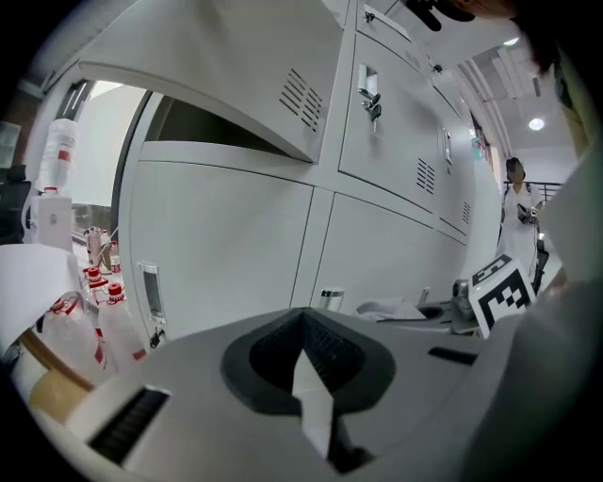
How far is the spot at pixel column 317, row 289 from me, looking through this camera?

209 millimetres

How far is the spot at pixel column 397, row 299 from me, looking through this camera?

180 millimetres

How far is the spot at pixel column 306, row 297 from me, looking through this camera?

206 millimetres

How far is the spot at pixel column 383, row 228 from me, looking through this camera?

220 millimetres

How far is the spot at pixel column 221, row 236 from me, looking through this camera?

163 millimetres

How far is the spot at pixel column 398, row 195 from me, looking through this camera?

217 millimetres

